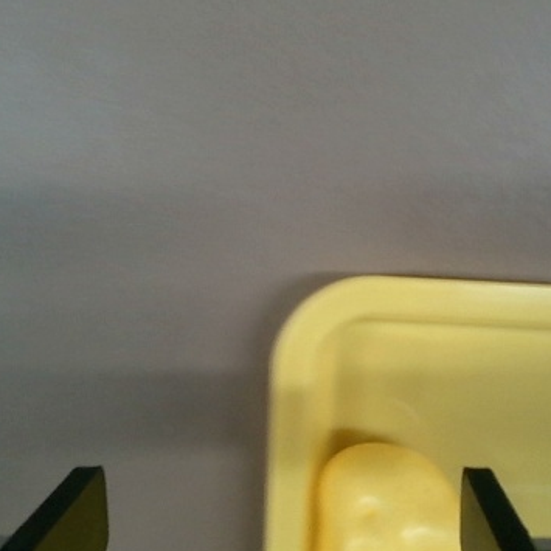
Relative to the camera, the potato near <382, 542> sits at a depth of 217 millimetres.
To point right at the potato near <382, 542>, I need to shift 32 millimetres to the right and 37 millimetres down.
